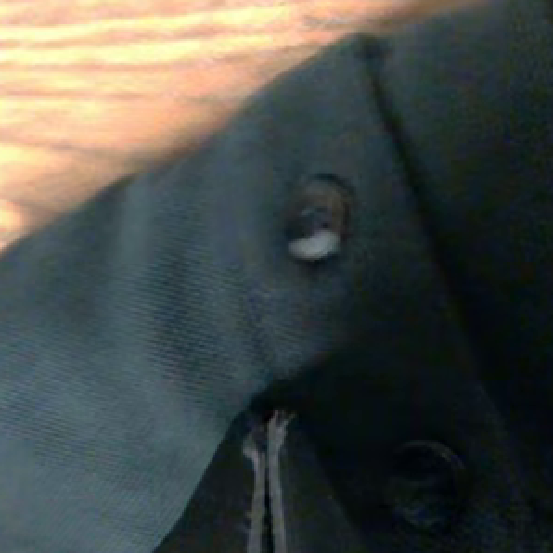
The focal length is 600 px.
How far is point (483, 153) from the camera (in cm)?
9.4
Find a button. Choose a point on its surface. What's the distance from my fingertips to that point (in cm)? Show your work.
Where the fingertips would meet: pixel (266, 457), depth ≈ 9.5 cm
Button: pixel (427, 483), depth ≈ 8.9 cm
Ahead = object depth − fingertip depth = 8.9 − 9.5 = -0.6 cm
Right of the fingertips ≈ 2.4 cm
Down from the fingertips ≈ 0.2 cm
Straight-line distance = √(ahead² + right² + down²) = √((-0.6)² + 2.4² + 0.2²) = 2.5 cm
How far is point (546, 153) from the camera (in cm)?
9.2
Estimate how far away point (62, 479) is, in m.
0.117
